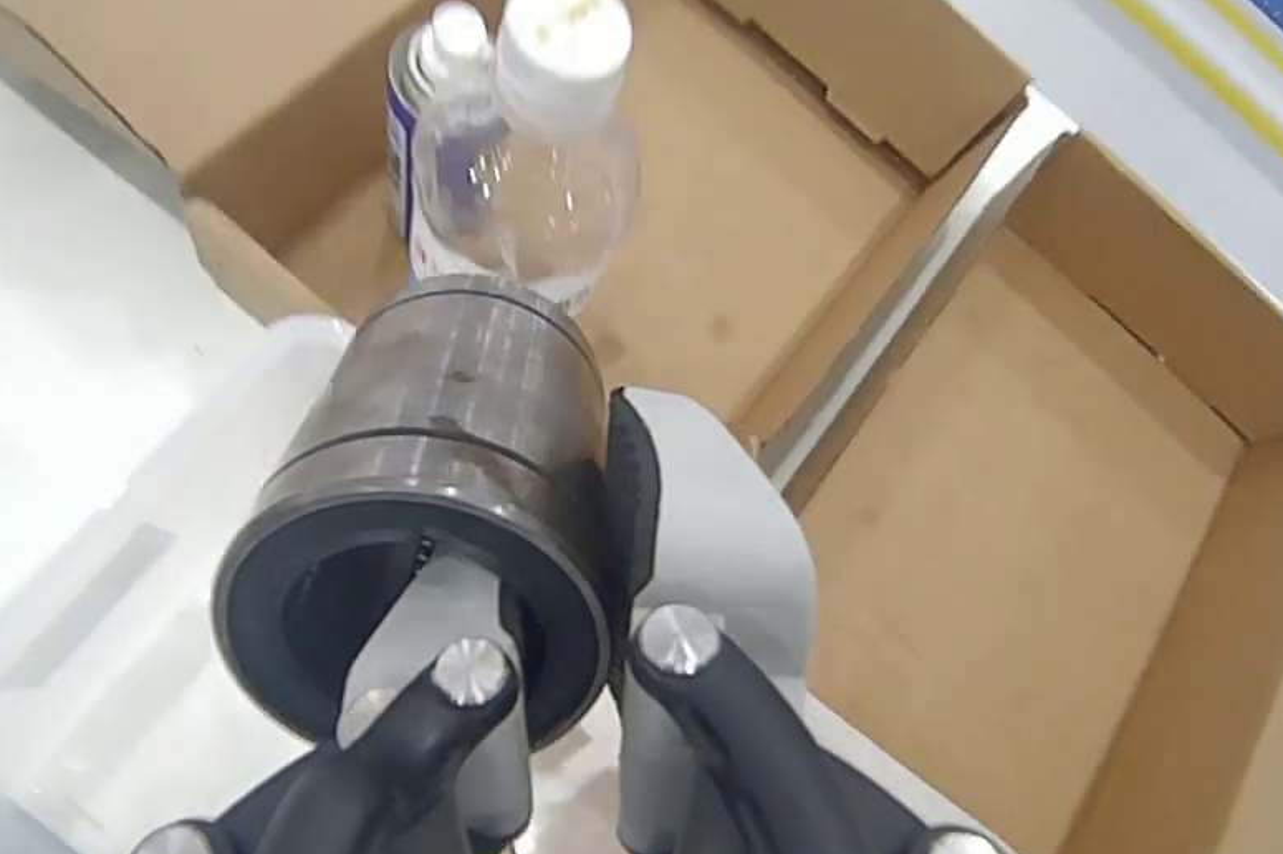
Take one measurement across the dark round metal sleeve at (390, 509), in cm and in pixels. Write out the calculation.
Physical size ≈ 5.0 cm
Edge pixels: (254, 506), (610, 514)
Size in the image = √((610 − 254)² + (514 − 506)²) = 356 px
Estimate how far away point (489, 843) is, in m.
0.095
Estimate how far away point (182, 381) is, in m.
0.315
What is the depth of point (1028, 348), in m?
0.411
